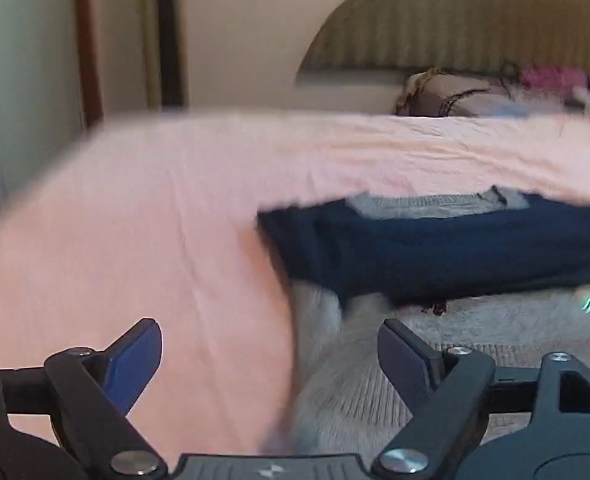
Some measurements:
<question>Let me check the distance from the surface at [209, 321] to the surface at [516, 381]. Report lengths in centimetres. Tell me briefly.</question>
<answer>Best guess: 24 centimetres.</answer>
<question>Locate a fuzzy grey knit garment with one point.</question>
<answer>[522, 330]</answer>
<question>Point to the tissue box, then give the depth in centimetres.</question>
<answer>This image doesn't seem to have a tissue box in it.</answer>
<question>In this picture, how far from the camera is the surface at [349, 398]? Report lengths in centimetres. Answer in a sentence.</question>
<answer>It's 23 centimetres away.</answer>
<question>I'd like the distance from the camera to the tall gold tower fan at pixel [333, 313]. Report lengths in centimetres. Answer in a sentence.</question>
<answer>I don't see a tall gold tower fan.</answer>
<question>Taking depth into account, what's the distance between the pink bedsheet at pixel [129, 201] and the surface at [217, 431]? Report lengths in centimetres. Tell me briefly.</question>
<answer>Close to 31 centimetres.</answer>
